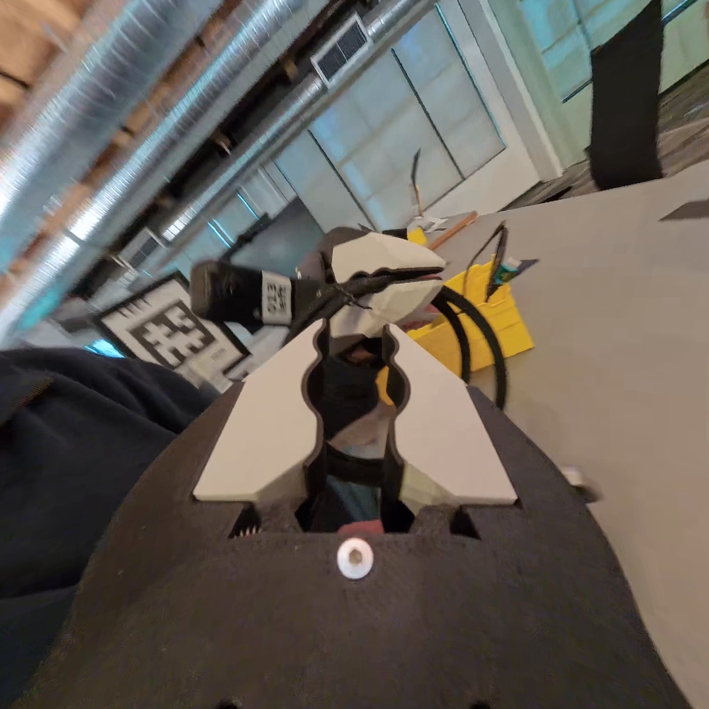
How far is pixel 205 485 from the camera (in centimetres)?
6.4

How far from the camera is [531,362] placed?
41.3 centimetres

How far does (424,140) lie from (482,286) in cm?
505.8

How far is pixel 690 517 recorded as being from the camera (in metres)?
0.192

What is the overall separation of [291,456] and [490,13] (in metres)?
5.783

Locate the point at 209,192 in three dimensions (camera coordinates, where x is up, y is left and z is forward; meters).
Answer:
(2.300, 2.064, 4.226)

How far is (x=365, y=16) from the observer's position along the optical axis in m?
3.444

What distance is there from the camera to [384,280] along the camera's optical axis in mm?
160

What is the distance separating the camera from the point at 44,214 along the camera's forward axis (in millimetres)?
2618

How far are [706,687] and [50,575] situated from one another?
0.383 m

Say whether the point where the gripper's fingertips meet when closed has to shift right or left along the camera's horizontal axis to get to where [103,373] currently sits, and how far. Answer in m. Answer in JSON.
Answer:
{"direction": "left", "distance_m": 0.278}

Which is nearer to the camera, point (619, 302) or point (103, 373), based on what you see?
point (103, 373)

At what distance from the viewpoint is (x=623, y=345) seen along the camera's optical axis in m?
0.337

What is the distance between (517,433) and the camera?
78 millimetres

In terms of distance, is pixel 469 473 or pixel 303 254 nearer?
pixel 469 473

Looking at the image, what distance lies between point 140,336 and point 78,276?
406.6 cm

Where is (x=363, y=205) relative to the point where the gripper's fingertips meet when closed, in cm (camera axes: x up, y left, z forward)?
(243.4, -15.4, 473.5)

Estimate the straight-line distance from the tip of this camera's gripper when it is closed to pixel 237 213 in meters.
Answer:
5.693

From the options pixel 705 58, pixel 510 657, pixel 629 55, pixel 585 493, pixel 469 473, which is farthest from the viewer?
pixel 705 58

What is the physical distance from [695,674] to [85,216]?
4429 millimetres

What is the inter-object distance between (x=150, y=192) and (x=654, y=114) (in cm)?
401.8

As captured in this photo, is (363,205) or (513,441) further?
(363,205)

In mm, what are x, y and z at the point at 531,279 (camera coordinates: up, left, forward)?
(157, -372, 623)

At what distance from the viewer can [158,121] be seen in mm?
2717

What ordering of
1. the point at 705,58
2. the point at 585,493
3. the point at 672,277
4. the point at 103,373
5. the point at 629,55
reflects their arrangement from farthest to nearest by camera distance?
the point at 705,58 → the point at 629,55 → the point at 672,277 → the point at 103,373 → the point at 585,493

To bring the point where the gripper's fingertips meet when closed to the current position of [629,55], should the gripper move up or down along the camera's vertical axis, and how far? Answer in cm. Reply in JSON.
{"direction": "up", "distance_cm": 82.7}

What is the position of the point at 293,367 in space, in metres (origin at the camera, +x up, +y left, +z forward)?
(-0.004, 0.021, 0.101)
